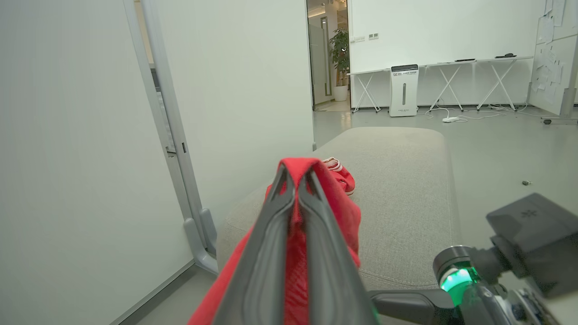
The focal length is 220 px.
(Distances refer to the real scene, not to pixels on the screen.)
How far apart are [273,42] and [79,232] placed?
103.8cm

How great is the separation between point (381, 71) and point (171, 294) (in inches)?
142.91

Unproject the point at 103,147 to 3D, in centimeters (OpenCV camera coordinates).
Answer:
(-47.8, -2.2, 54.9)

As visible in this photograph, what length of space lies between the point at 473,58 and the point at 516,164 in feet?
6.716

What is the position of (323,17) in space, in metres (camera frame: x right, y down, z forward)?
(0.651, -2.659, 4.176)

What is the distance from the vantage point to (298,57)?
1.279 metres

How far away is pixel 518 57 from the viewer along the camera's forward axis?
7.593 feet

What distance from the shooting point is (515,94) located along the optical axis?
105.11 inches

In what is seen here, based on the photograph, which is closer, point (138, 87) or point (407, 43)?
point (138, 87)

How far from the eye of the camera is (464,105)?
3021mm

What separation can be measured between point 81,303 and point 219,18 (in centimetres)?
97.4

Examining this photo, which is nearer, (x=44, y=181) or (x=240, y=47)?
(x=44, y=181)

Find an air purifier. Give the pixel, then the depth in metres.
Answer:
(403, 90), 3.009 metres

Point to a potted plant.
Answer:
[340,54]

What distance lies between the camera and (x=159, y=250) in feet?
2.261

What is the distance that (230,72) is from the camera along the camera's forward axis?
875mm

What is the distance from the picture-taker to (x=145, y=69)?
0.623 m

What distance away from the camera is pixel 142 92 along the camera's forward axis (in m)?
0.620

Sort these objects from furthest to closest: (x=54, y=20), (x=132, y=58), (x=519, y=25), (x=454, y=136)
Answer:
(x=519, y=25) → (x=454, y=136) → (x=132, y=58) → (x=54, y=20)
